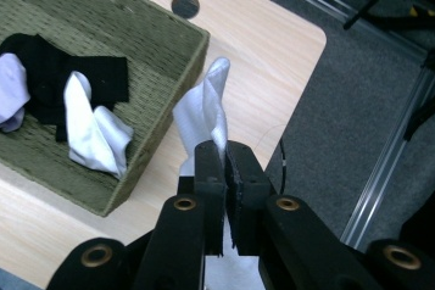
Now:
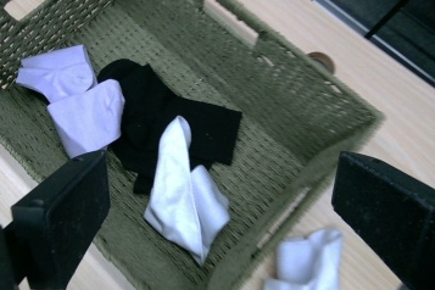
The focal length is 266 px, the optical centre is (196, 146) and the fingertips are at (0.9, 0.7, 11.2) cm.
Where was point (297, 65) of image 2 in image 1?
[145, 8]
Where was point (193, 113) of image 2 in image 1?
[87, 67]
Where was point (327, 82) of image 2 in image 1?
[166, 16]
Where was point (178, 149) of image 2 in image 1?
[79, 98]
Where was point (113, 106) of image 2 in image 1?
[15, 75]
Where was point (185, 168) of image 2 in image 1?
[88, 111]
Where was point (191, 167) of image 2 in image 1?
[92, 109]
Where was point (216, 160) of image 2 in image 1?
[116, 100]
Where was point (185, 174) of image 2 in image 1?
[90, 116]
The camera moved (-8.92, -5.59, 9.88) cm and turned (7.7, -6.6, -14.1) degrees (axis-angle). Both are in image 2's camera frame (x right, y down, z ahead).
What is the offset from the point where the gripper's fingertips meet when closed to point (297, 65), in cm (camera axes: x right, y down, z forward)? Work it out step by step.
Same point in image 1: (145, 8)
Lens distortion: small
With the camera's turn undone = (145, 8) rotated by (-7.7, 6.6, 14.1) degrees = (206, 47)
Shift in x = 206 - 297 = -91 px
Pixels from centre = 206 - 196 = 10 px
Depth = (focal length * move right - pixels from centre * move ahead) / shift = (266 * (-8.92) - 10 * 9.88) / (-91) = (-2372.72 - 98.8) / (-91) = -2471.52 / (-91) = 27.2 cm
Right of the camera = (x - centre x) * depth / focal length = (297 - 196) * 27.2 / 266 = 10.3 cm
Down from the camera = (y - centre y) * depth / focal length = (65 - 146) * 27.2 / 266 = -8.3 cm
From the fingertips = (right, down, depth) - fingertips = (10.3, -8.3, 27.2) - (0.9, 0.7, 11.2) = (9.4, -9.0, 16.0) cm
If I closed now, would that point be between the fingertips? no
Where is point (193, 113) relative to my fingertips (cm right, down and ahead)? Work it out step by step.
Same point in image 1: (87, 67)
Lens distortion: small
With the camera's turn undone = (87, 67) rotated by (-7.7, 6.6, 14.1) degrees = (141, 88)
Shift in x = 141 - 193 = -52 px
Pixels from centre = 141 - 196 = -55 px
Depth = (focal length * move right - pixels from centre * move ahead) / shift = (266 * (-8.92) - (-55) * 9.88) / (-52) = (-2372.72 - (-543.4)) / (-52) = -1829.32 / (-52) = 35.2 cm
Right of the camera = (x - centre x) * depth / focal length = (193 - 196) * 35.2 / 266 = -0.4 cm
Down from the camera = (y - centre y) * depth / focal length = (113 - 146) * 35.2 / 266 = -4.4 cm
From the fingertips = (right, down, depth) - fingertips = (-0.4, -4.4, 35.2) - (0.9, 0.7, 11.2) = (-1.3, -5.1, 24.0) cm
If I closed now, would that point be between the fingertips? no
